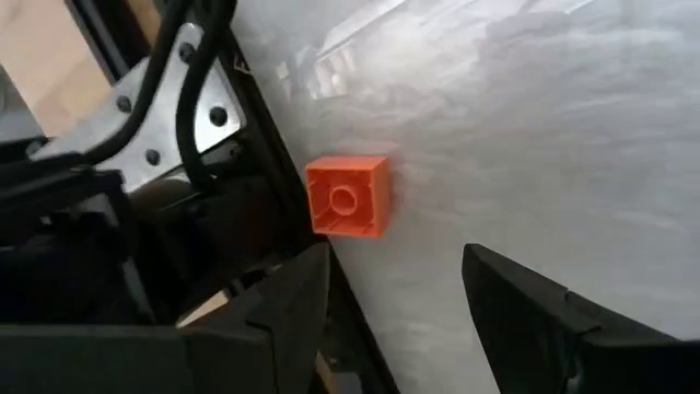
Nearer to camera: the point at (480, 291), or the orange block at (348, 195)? point at (480, 291)
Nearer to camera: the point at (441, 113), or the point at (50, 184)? point at (50, 184)
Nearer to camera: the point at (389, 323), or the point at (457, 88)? point at (457, 88)
